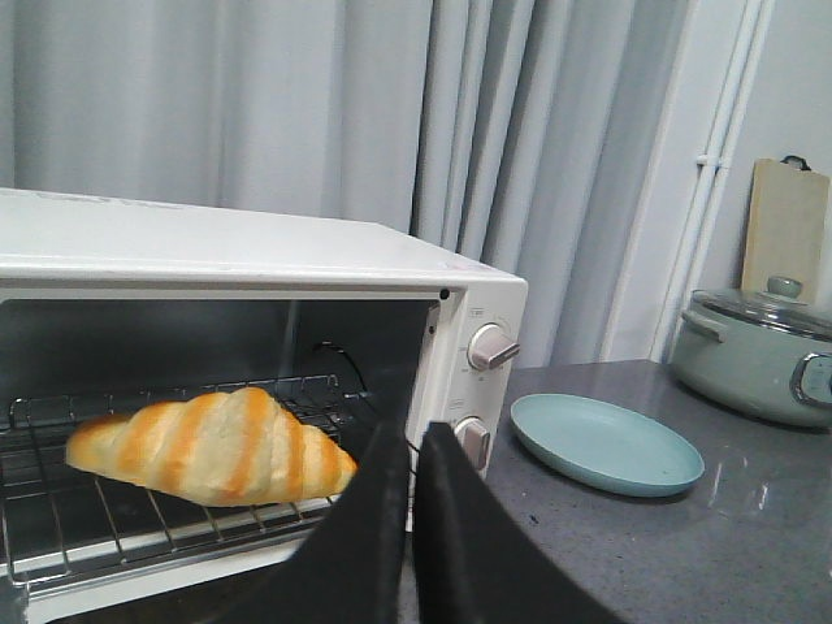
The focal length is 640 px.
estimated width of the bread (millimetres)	63
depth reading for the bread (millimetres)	338
